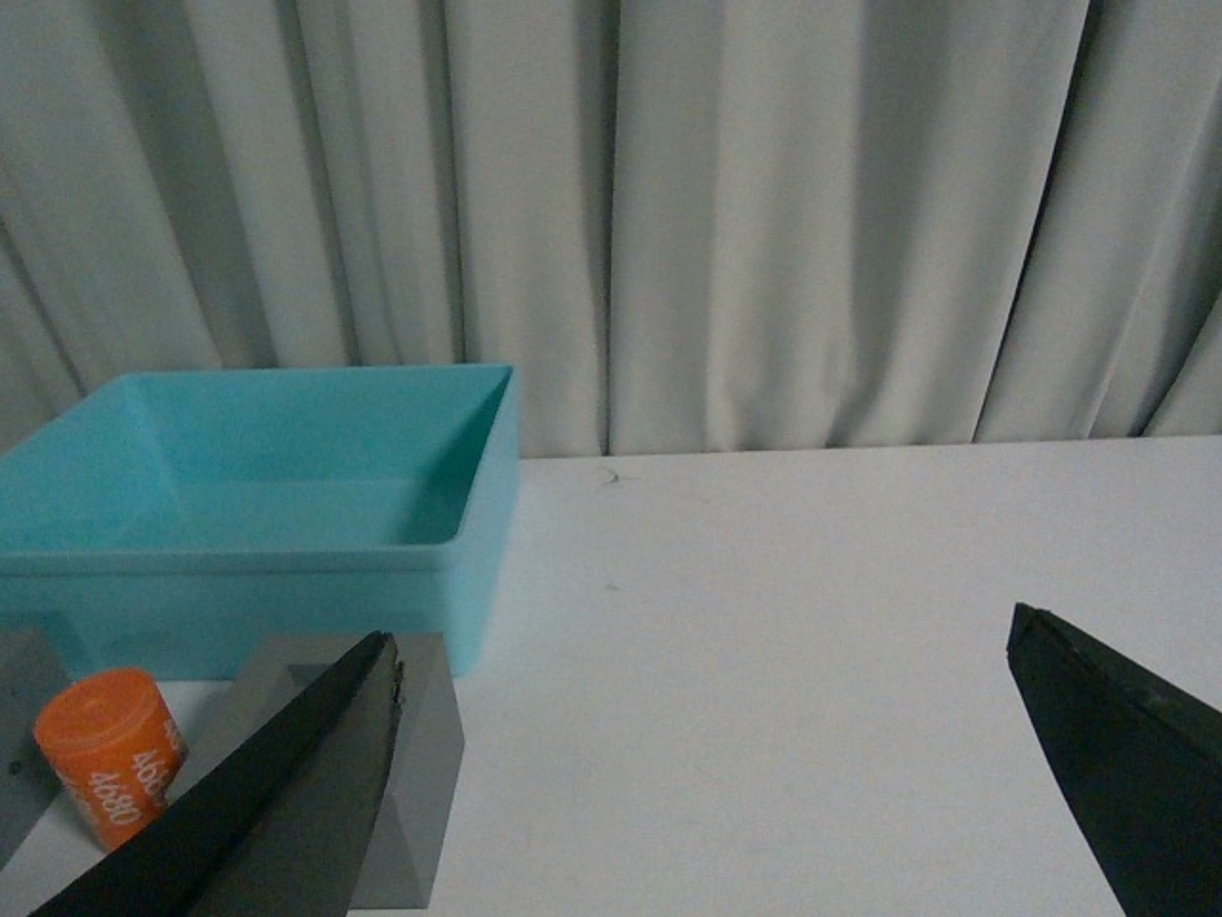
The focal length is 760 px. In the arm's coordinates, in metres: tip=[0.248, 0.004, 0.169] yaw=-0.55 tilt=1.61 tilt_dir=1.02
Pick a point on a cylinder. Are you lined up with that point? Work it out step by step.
Cylinder: pixel (113, 755)
Spot straight below the gripper: below the picture
Error right in the picture ~ -0.227 m
Error up in the picture ~ 0.148 m
Picture right, in the arm's axes = (cos(yaw), sin(yaw)) = (cos(-0.55), sin(-0.55)) = (0.853, -0.523)
Picture up, in the arm's axes = (-sin(yaw), cos(yaw)) = (0.523, 0.853)
Move = error right * picture right + error up * picture up = -0.227 * (0.853, -0.523) + 0.148 * (0.523, 0.853) = (-0.116, 0.245) m
Target = tip + move = (0.248, 0.004) + (-0.116, 0.245) = (0.132, 0.249) m
Distance to move = sqrt((-0.116)**2 + 0.245**2) = 0.271 m
Lined up (within 0.02 m)? 0.271 >= 0.02, so no
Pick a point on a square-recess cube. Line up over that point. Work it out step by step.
Square-recess cube: pixel (411, 784)
Spot straight below the gripper: below the picture
Error right in the picture ~ -0.097 m
Error up in the picture ~ 0.137 m
Picture right, in the arm's axes = (cos(yaw), sin(yaw)) = (cos(-0.55), sin(-0.55)) = (0.853, -0.523)
Picture up, in the arm's axes = (-sin(yaw), cos(yaw)) = (0.523, 0.853)
Move = error right * picture right + error up * picture up = -0.097 * (0.853, -0.523) + 0.137 * (0.523, 0.853) = (-0.011, 0.168) m
Target = tip + move = (0.248, 0.004) + (-0.011, 0.168) = (0.237, 0.172) m
Distance to move = sqrt((-0.011)**2 + 0.168**2) = 0.168 m
Lined up to begin with (within 0.02 m)? 0.168 >= 0.02, so no
